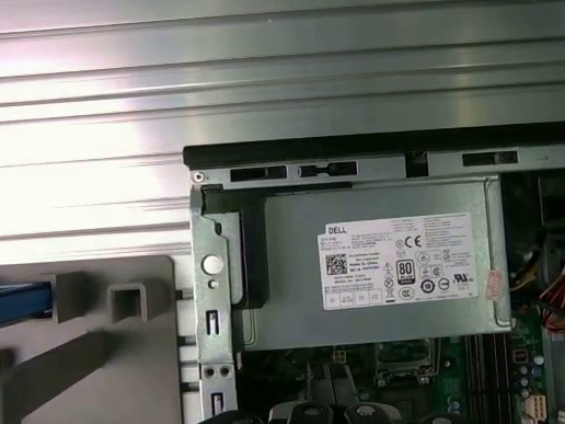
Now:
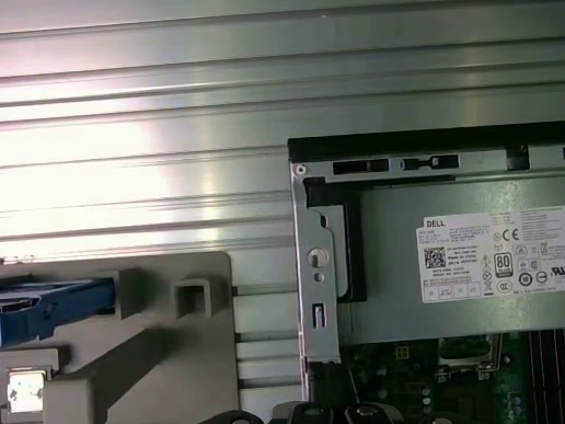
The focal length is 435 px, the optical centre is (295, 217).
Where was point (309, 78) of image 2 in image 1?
[253, 82]
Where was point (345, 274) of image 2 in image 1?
[240, 281]
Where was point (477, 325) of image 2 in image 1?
[381, 332]
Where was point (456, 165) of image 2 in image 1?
[354, 172]
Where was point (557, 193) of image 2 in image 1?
[460, 199]
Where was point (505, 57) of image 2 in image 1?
[450, 61]
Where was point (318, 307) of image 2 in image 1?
[212, 314]
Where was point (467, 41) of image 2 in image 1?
[411, 44]
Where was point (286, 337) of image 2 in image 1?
hidden
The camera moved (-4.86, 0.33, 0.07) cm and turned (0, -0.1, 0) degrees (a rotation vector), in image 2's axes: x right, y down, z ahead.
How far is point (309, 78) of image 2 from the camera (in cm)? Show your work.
In image 1: (253, 82)
Lens distortion: small
With the camera's turn undone = (253, 82) rotated by (0, 0.1, 0) degrees = (254, 82)
Disparity in x = 254 - 309 = -55 px
Pixels from centre = 254 - 295 = -41 px
Depth = (focal length * move right - pixels from centre * move ahead) / disparity = (435 * (-4.86) - (-41) * 0.07) / (-55) = (-2114.1 - (-2.87)) / (-55) = -2111.23 / (-55) = 38.4 cm
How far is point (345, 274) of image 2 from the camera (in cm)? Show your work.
In image 1: (240, 281)
Lens distortion: small
With the camera's turn undone = (240, 281) rotated by (0, 0.1, 0) degrees = (241, 281)
Disparity in x = 241 - 345 = -104 px
Pixels from centre = 241 - 295 = -54 px
Depth = (focal length * move right - pixels from centre * move ahead) / disparity = (435 * (-4.86) - (-54) * 0.07) / (-104) = (-2114.1 - (-3.78)) / (-104) = -2110.32 / (-104) = 20.3 cm
